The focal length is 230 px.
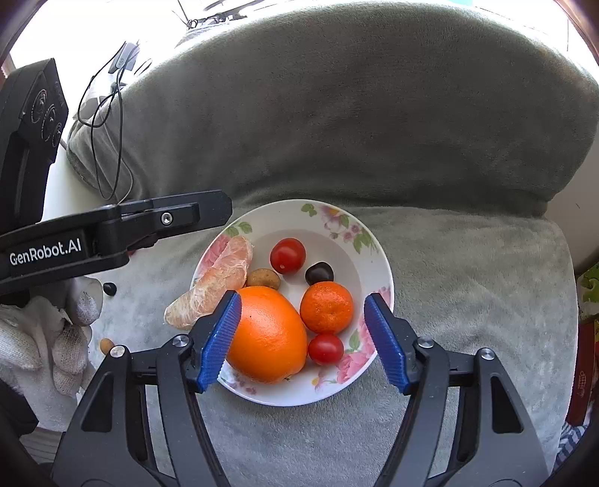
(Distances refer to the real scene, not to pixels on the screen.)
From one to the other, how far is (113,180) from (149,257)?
216 millimetres

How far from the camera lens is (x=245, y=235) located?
223mm

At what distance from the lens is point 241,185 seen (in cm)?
28.4

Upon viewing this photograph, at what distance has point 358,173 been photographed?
21.7cm

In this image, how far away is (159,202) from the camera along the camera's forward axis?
90 millimetres

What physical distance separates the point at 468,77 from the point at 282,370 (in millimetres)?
243

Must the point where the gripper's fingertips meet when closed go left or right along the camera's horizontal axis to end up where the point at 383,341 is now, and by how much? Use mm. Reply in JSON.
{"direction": "right", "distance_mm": 33}

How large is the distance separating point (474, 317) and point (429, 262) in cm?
6.7

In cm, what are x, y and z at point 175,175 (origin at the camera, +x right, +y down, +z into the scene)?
(-18.2, -8.9, 29.1)

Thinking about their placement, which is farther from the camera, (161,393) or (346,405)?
(346,405)

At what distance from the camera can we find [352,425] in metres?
0.131

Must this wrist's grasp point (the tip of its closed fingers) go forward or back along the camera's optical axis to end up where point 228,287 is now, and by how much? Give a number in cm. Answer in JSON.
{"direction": "forward", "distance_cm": 4.5}

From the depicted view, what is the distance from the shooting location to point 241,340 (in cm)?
13.1

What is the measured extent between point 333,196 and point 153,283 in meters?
0.252

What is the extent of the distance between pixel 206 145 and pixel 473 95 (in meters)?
0.269

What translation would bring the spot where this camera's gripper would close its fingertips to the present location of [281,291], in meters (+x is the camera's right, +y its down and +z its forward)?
(-0.019, 0.013, 0.073)

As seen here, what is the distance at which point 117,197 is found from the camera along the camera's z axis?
0.386 meters

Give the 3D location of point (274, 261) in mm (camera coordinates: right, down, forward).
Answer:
(-22, 21, 195)

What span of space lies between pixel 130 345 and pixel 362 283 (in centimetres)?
29.3

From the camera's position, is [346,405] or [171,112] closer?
[346,405]

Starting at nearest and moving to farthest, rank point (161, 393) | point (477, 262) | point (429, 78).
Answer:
1. point (161, 393)
2. point (429, 78)
3. point (477, 262)

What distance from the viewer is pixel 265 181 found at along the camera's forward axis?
26.7 cm

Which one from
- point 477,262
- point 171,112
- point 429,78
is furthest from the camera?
point 171,112

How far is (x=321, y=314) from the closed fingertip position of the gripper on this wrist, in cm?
3.3

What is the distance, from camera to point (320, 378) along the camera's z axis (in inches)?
5.57

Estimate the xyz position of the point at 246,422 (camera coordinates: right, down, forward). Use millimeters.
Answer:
(-47, 163, 149)
